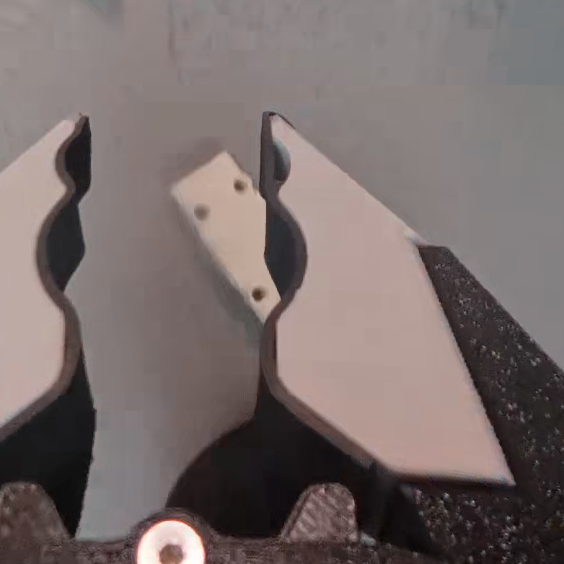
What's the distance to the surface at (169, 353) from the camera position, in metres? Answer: Close to 0.187 m.
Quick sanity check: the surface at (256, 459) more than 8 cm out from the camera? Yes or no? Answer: Yes
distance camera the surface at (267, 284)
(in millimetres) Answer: The camera is 190 mm from the surface at (267, 284).
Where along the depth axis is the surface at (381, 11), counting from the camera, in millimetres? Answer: 215 mm from the camera.
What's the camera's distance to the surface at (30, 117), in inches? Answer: 6.7 in or so.
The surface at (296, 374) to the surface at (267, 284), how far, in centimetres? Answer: About 11.3 cm.
